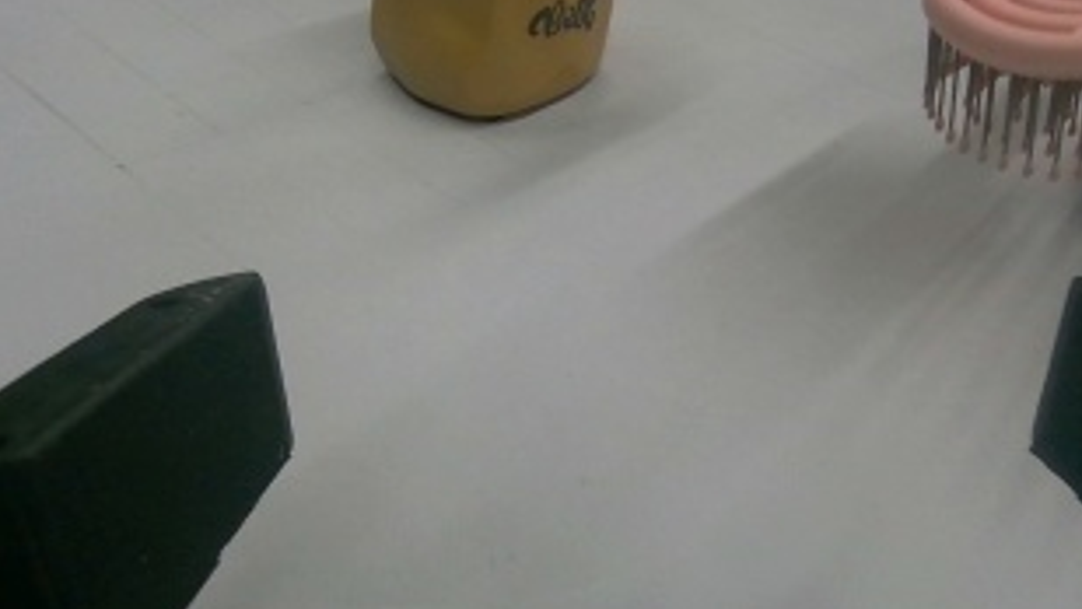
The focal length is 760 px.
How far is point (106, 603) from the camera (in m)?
0.06
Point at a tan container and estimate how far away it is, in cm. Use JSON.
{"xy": [491, 5], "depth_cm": 23.0}
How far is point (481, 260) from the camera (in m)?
0.21
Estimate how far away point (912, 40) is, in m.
0.36
